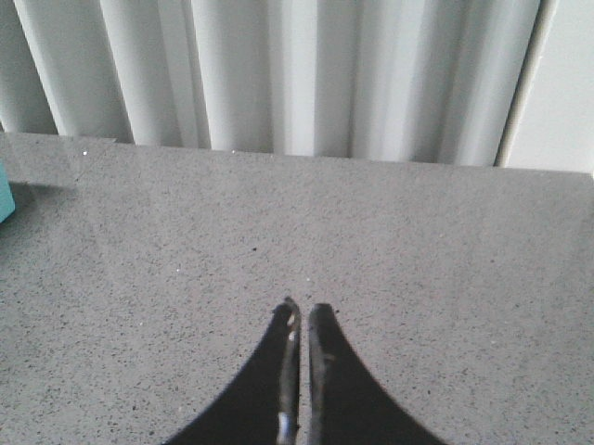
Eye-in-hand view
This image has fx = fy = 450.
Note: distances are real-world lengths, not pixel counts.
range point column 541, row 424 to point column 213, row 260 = 326 mm.
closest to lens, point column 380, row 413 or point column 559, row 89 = Point column 380, row 413.
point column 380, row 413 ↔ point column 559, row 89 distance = 608 mm.
